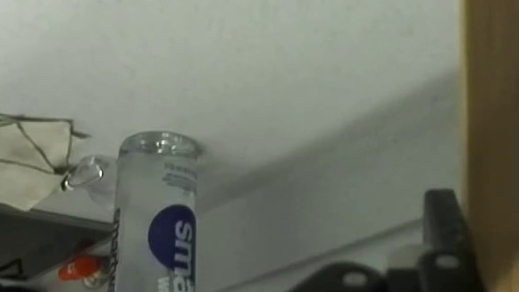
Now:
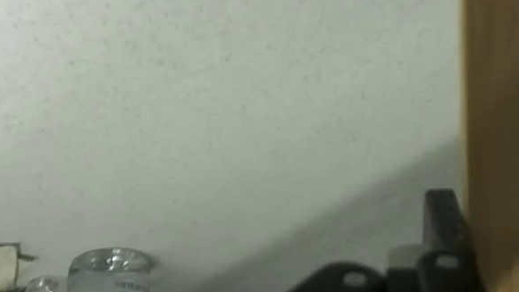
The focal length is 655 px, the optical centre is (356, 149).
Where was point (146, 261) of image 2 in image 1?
[193, 147]
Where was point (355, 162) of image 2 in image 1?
[409, 59]
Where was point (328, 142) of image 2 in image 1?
[383, 34]
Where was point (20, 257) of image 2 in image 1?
[73, 134]
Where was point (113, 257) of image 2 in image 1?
[161, 141]
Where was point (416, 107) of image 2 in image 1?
hidden
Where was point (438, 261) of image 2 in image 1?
on the gripper
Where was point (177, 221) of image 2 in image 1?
[226, 109]
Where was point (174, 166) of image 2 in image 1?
[227, 50]
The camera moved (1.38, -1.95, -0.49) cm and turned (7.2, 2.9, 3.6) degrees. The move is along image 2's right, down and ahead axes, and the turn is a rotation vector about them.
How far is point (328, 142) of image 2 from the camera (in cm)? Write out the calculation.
In image 1: (383, 34)
Lens distortion: small
Corrected for the turn = (383, 34) rotated by (-7.2, -2.9, -3.6) degrees = (345, 117)
Parallax in y = 117 − 142 = -25 px
Pixels from centre = 117 − 149 = -32 px
Depth = (focal length × move down − pixels from centre × move ahead) ÷ parallax = (655 × (-1.95) − (-32) × (-0.49)) ÷ (-25) = (-1277.25 − 15.68) ÷ (-25) = -1292.93 ÷ (-25) = 51.7 cm
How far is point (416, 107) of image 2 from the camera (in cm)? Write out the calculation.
In image 1: hidden, so can't triangulate
Estimated depth ≈ 49.1 cm
